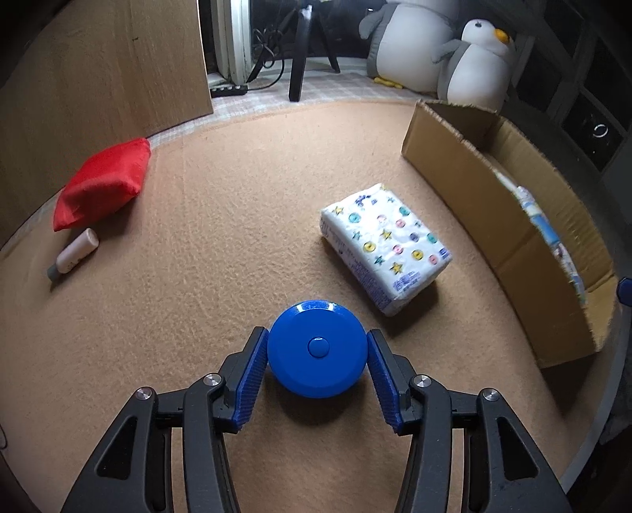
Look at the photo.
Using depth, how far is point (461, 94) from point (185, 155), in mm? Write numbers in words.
four hundred two millimetres
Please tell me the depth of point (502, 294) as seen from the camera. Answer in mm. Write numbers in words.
one hundred fifty-six millimetres
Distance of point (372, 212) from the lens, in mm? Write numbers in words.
one hundred forty-five millimetres
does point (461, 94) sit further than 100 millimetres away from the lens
yes
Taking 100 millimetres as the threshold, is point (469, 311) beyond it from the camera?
yes
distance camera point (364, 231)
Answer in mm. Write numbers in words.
one hundred thirty-eight millimetres
